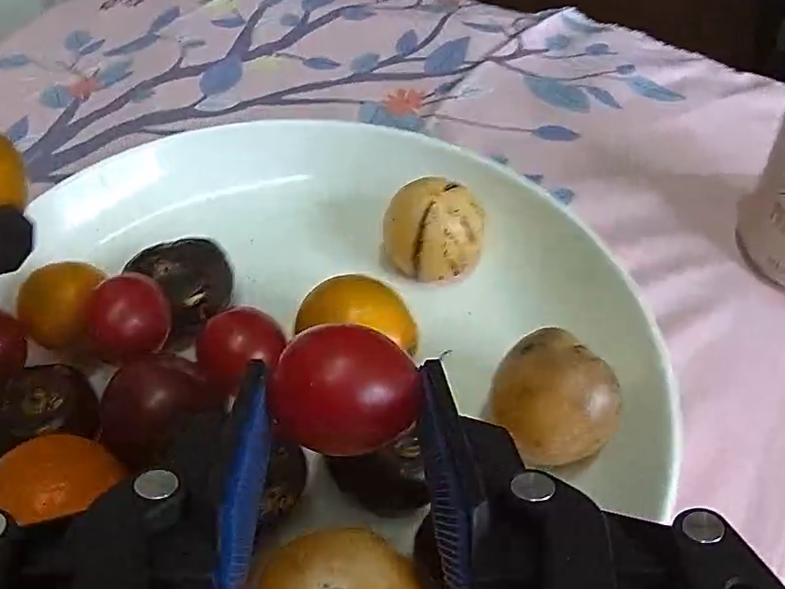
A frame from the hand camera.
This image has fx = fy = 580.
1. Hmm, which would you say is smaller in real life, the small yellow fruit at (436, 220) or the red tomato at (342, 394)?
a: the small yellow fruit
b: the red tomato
b
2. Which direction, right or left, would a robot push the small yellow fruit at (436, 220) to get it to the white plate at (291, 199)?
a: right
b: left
b
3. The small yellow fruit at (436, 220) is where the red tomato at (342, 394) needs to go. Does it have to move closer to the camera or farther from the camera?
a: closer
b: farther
b
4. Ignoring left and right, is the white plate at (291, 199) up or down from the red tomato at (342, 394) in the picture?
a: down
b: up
b
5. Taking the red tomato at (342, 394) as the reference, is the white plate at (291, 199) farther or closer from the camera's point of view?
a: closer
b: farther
b
